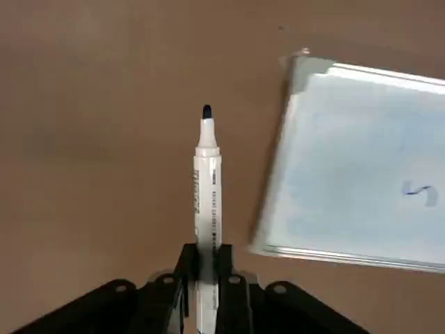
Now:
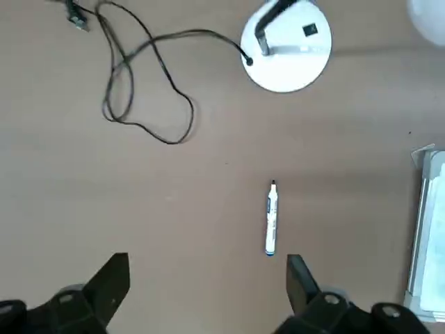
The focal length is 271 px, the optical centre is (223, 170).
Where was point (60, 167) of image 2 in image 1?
out of view
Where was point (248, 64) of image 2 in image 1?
out of view
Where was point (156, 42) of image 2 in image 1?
out of view
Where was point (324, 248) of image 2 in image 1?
[168, 172]
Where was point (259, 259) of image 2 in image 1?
[89, 179]
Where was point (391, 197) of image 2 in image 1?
[251, 114]
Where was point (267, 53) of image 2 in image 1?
out of view
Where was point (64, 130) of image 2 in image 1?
out of view
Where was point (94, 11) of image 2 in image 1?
out of view
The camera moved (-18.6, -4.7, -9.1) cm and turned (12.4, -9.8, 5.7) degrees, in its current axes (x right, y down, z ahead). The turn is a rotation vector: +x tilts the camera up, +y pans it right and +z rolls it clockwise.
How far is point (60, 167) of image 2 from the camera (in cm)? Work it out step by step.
Same point in image 1: out of view, so can't triangulate
Depth by eye ≈ 51.2 cm
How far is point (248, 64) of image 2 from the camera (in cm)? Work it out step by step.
Same point in image 1: out of view, so can't triangulate
Depth by eye ≈ 42.8 cm
